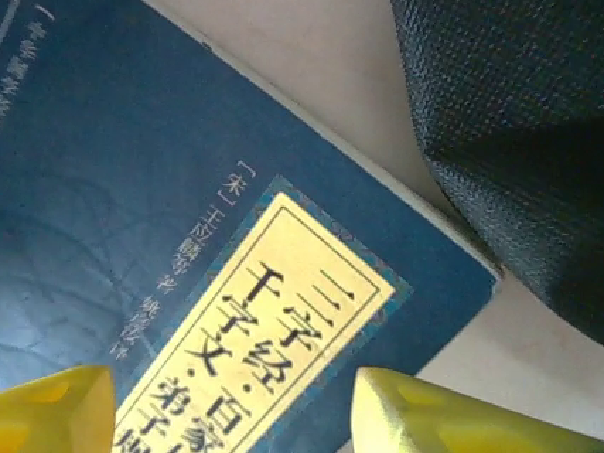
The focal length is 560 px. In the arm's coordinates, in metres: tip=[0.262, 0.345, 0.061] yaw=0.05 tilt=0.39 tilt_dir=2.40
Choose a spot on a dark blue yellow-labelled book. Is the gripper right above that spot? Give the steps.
Dark blue yellow-labelled book: pixel (160, 266)
Where the gripper would land: (271, 324)
Gap right in the picture ≈ -0.028 m
Gap up in the picture ≈ 0.009 m
Picture right, in the arm's axes = (cos(yaw), sin(yaw)) = (cos(0.05), sin(0.05)) = (0.999, 0.050)
Picture up, in the arm's axes = (-sin(yaw), cos(yaw)) = (-0.050, 0.999)
Move = gap right · picture right + gap up · picture up = -0.028 · (0.999, 0.050) + 0.009 · (-0.050, 0.999) = (-0.028, 0.008) m
New position = tip + move = (0.262, 0.345) + (-0.028, 0.008) = (0.234, 0.353) m
Distance to move = √((-0.028)² + 0.008²) = 0.029 m
Lined up (within 0.02 m)? 0.029 ≥ 0.02, so no
